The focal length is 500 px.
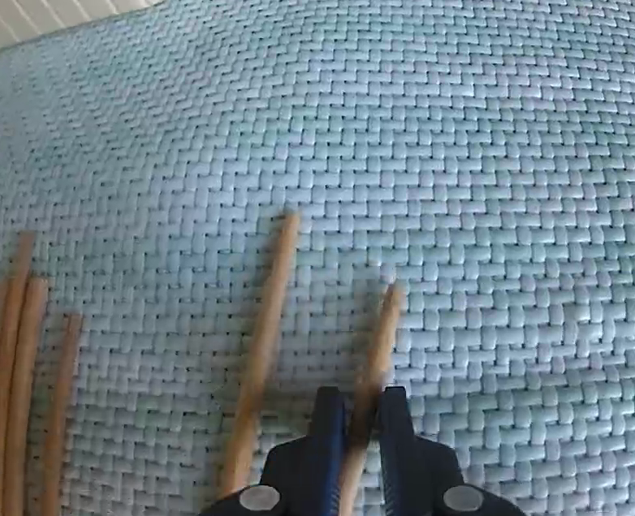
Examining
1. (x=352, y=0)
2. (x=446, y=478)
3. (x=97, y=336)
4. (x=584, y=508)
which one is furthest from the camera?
(x=352, y=0)

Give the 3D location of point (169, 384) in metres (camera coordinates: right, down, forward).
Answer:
(-0.043, 0.036, 0.137)

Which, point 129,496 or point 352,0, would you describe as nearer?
point 129,496

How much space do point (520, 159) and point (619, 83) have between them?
5.5 centimetres

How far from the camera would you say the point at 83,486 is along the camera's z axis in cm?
12.9

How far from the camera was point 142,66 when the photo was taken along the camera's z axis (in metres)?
0.178

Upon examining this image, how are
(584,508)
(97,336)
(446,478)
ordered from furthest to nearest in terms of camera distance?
(97,336), (584,508), (446,478)

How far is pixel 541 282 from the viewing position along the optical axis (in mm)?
129

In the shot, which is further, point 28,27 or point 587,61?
point 28,27

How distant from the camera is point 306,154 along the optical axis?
0.500 feet

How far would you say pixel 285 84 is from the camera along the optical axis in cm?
16.2

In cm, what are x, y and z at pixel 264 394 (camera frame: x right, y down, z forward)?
(-1.5, 3.6, 13.0)

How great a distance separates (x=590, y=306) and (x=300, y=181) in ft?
0.303

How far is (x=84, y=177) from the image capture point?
0.537ft

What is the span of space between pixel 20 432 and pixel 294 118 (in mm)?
136

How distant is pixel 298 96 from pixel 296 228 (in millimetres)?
48

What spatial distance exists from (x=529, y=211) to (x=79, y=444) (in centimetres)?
15.3

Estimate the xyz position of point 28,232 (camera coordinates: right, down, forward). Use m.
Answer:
(-0.105, -0.010, 0.160)

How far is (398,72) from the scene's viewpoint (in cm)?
15.8

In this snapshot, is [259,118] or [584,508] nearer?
[584,508]

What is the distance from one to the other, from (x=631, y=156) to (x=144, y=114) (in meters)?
0.167

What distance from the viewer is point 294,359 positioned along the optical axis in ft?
0.435

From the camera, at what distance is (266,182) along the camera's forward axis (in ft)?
0.496
